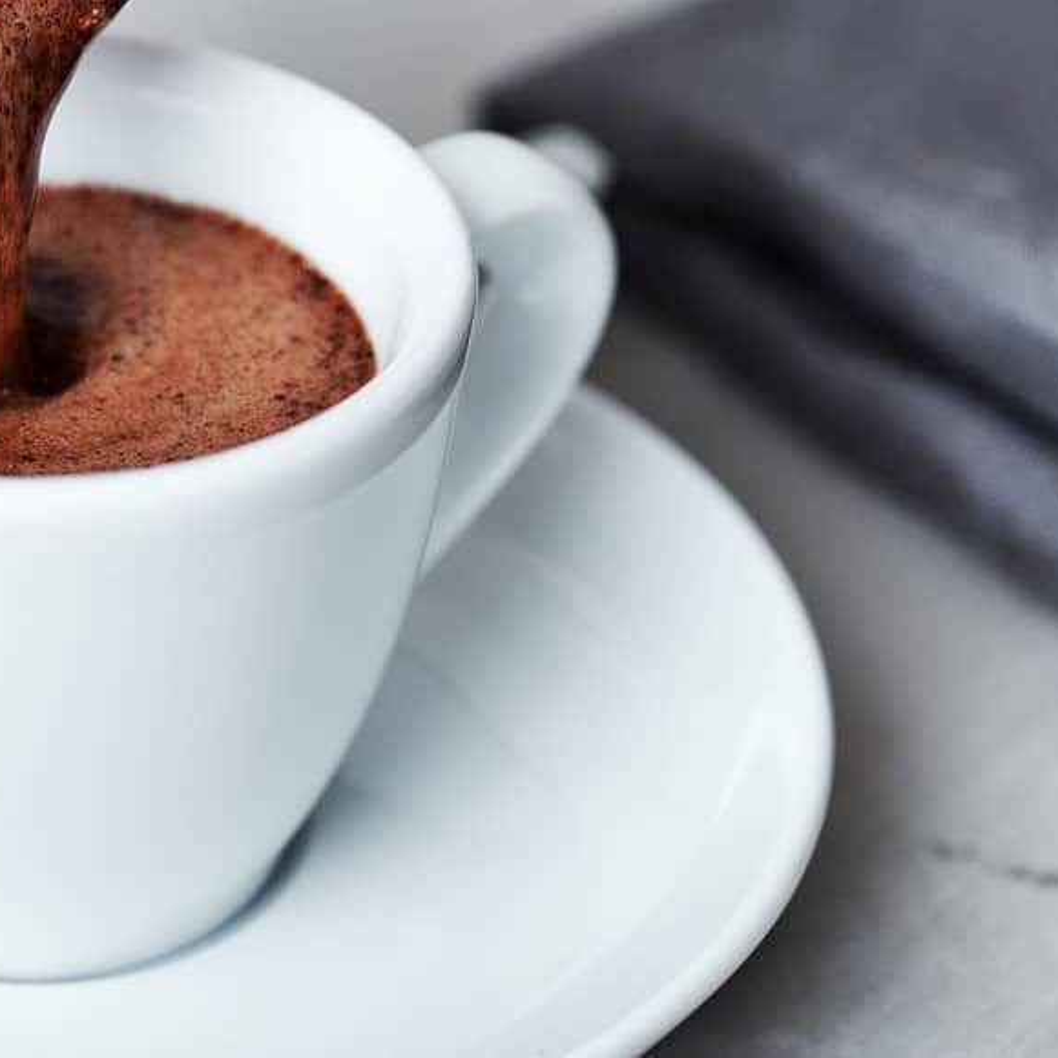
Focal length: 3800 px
I need to know which of the cup handle at [515, 314] and the cup rim at [15, 493] is farther from the camera.
The cup handle
Please work out how wide the cup handle at [515, 314] is. In inches, please.
0.4 in
